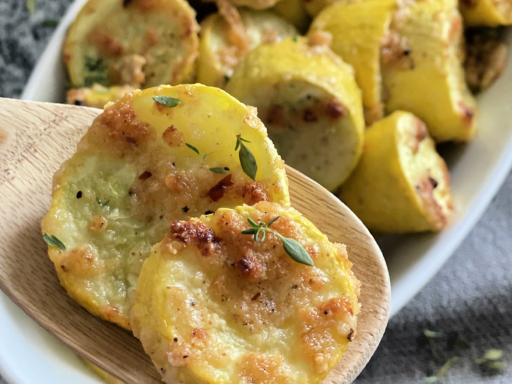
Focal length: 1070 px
**What's nearer the camera in this picture, the yellow squash wedge at column 306, row 106 or the yellow squash slice at column 150, row 185?**
Closer: the yellow squash slice

**Pixel column 32, row 110: how much farther than the thyme leaf at column 248, row 162? Roughly is fine.**
by 37 mm

**Say the depth of the chopped herb garnish at column 285, row 240. Roughly is fine.**
The depth is 207 mm.

**The yellow squash slice at column 150, row 185 from the chopped herb garnish at column 285, row 240, distance? Roughly is fine.**
It comes to 35 mm.

**How far does the camera sit from pixel column 223, row 181? Roughly is fine.**
Somewhere near 222 mm.

